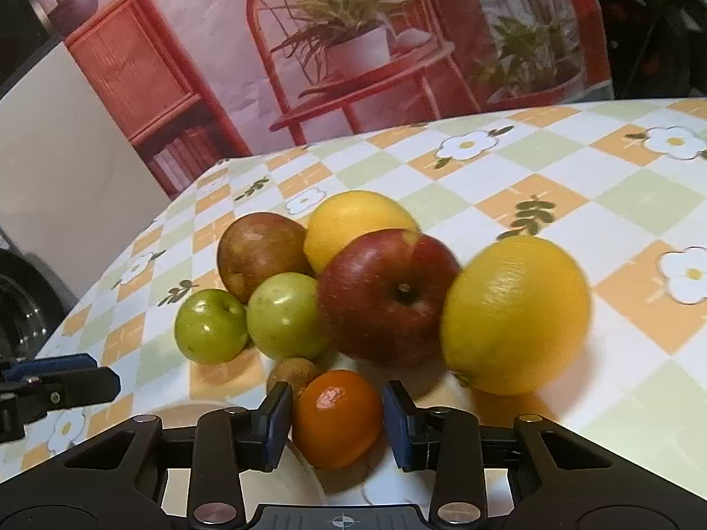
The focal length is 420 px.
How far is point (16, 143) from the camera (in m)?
0.91
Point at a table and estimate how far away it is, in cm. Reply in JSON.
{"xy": [634, 196], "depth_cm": 19.9}
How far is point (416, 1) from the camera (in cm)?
72.8
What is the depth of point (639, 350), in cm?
13.8
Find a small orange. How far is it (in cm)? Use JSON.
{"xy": [337, 418], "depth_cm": 13.2}
